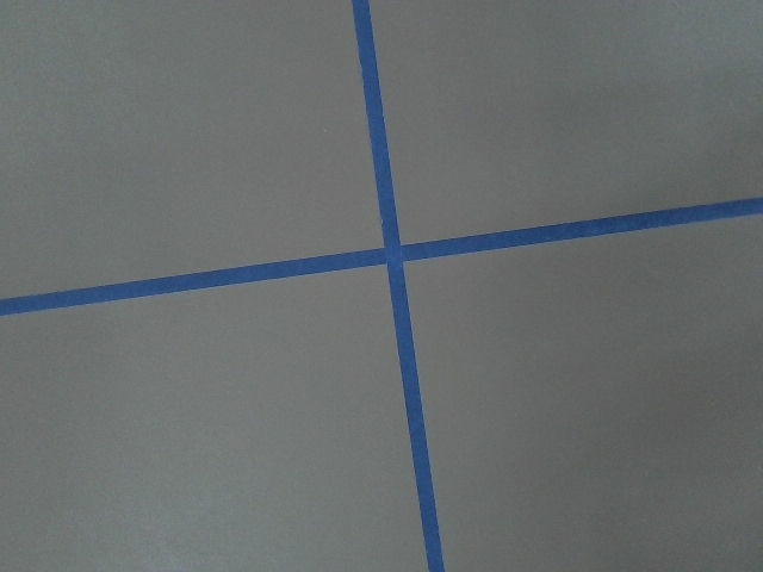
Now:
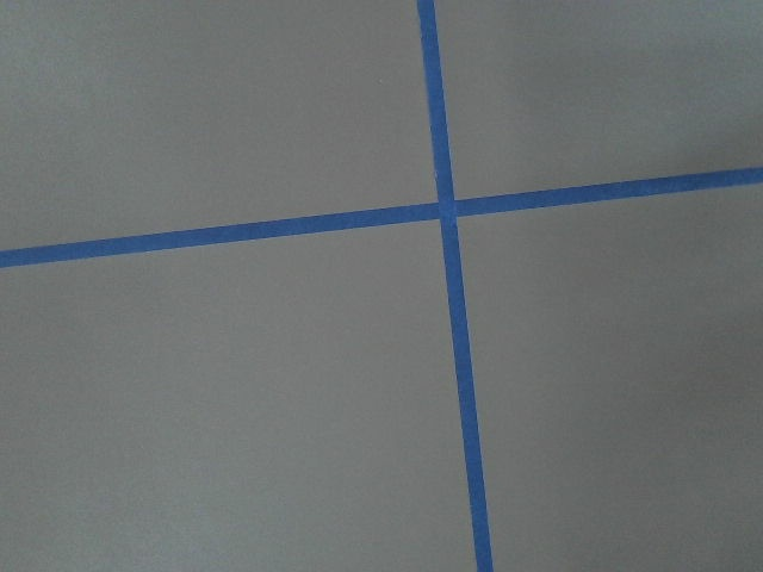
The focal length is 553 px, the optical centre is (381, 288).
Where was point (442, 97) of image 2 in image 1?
[385, 146]
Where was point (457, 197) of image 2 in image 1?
[402, 242]
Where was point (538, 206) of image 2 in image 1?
[481, 249]
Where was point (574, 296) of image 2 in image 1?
[519, 335]
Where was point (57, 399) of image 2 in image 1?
[30, 441]
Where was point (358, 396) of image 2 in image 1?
[312, 435]
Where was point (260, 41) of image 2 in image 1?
[208, 97]
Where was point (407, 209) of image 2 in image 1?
[354, 255]
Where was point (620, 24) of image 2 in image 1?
[558, 69]
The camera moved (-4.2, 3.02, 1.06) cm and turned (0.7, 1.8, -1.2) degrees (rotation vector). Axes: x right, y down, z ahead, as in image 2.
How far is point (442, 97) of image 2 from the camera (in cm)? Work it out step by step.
Same point in image 1: (385, 146)
Lens distortion: small
Corrected for the turn = (385, 146) rotated by (-0.7, -1.8, 1.2) degrees = (371, 153)
Disparity in x = 371 - 442 = -71 px
Pixels from centre = 371 - 381 = -10 px
Depth = (focal length × move right - pixels from centre × move ahead) / disparity = (553 × (-4.2) - (-10) × 1.06) / (-71) = (-2322.6 - (-10.6)) / (-71) = -2312 / (-71) = 32.6 cm
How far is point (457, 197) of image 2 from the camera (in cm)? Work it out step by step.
Same point in image 1: (402, 242)
Lens distortion: small
Corrected for the turn = (402, 242) rotated by (-0.7, -1.8, 1.2) degrees = (385, 249)
Disparity in x = 385 - 457 = -72 px
Pixels from centre = 385 - 381 = 4 px
Depth = (focal length × move right - pixels from centre × move ahead) / disparity = (553 × (-4.2) - 4 × 1.06) / (-72) = (-2322.6 - 4.24) / (-72) = -2326.84 / (-72) = 32.3 cm
